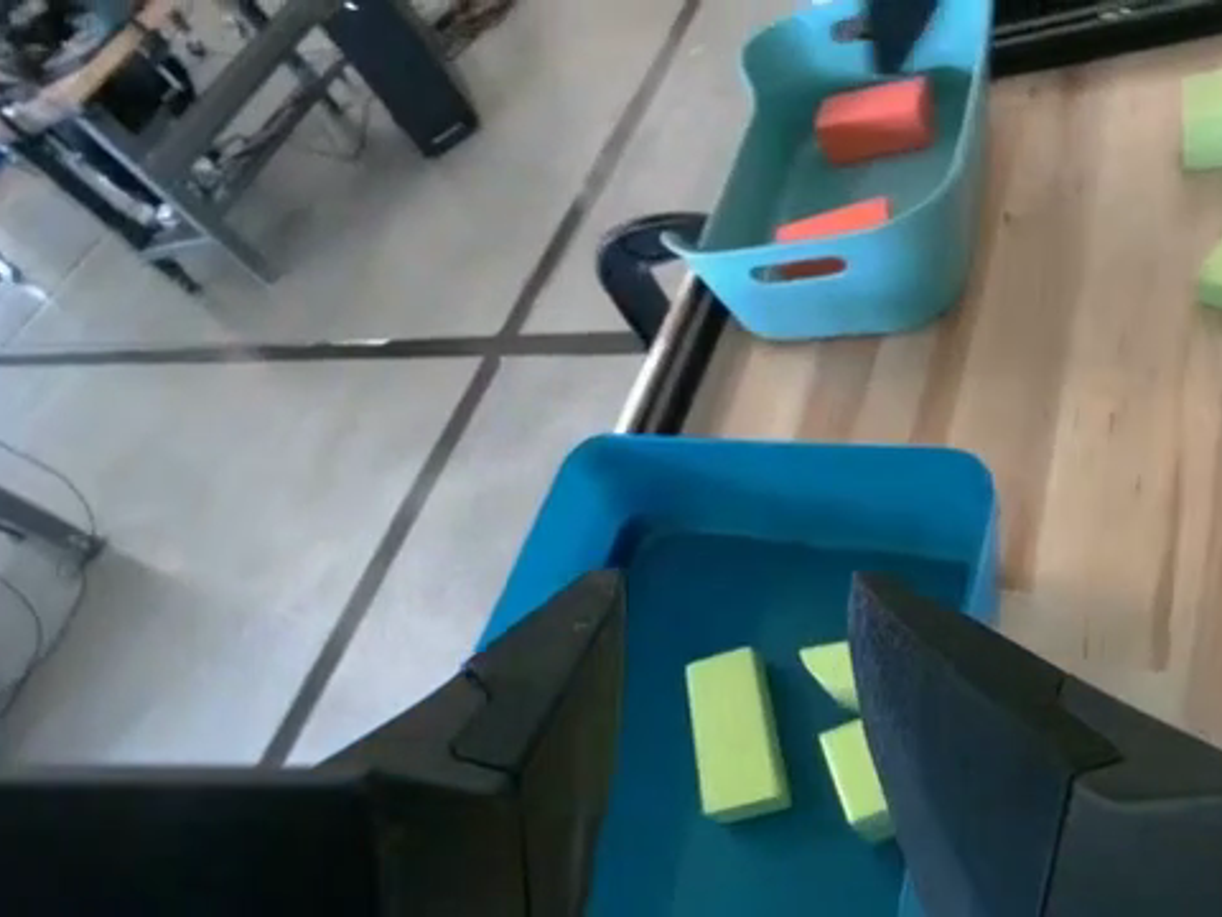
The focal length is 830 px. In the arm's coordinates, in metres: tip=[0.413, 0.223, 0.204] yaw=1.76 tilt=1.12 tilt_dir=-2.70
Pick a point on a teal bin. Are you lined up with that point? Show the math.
Teal bin: pixel (899, 278)
Where the gripper would land if it went straight down: below the picture
Gap right in the picture: about 0.020 m
Gap up in the picture: about 0.255 m
Picture right, in the arm's axes = (cos(yaw), sin(yaw)) = (cos(1.76), sin(1.76)) = (-0.188, 0.982)
Picture up, in the arm's axes = (-sin(yaw), cos(yaw)) = (-0.982, -0.188)
Move = gap right * picture right + gap up * picture up = 0.020 * (-0.188, 0.982) + 0.255 * (-0.982, -0.188) = (-0.254, -0.028) m
Target = tip + move = (0.413, 0.223) + (-0.254, -0.028) = (0.159, 0.195) m
Length of the move = sqrt((-0.254)^2 + (-0.028)^2) = 0.256 m
Lined up (within 0.02 m)? 0.256 >= 0.02, so no
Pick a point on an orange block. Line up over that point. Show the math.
Orange block: pixel (877, 123)
Where the gripper would land if it went straight down: below the picture
Gap right in the picture: about 0.033 m
Gap up in the picture: about 0.400 m
Picture right, in the arm's axes = (cos(yaw), sin(yaw)) = (cos(1.76), sin(1.76)) = (-0.188, 0.982)
Picture up, in the arm's axes = (-sin(yaw), cos(yaw)) = (-0.982, -0.188)
Move = gap right * picture right + gap up * picture up = 0.033 * (-0.188, 0.982) + 0.400 * (-0.982, -0.188) = (-0.399, -0.043) m
Target = tip + move = (0.413, 0.223) + (-0.399, -0.043) = (0.014, 0.180) m
Length of the move = sqrt((-0.399)^2 + (-0.043)^2) = 0.401 m
Lined up before the move (within 0.02 m)? 0.401 >= 0.02, so no
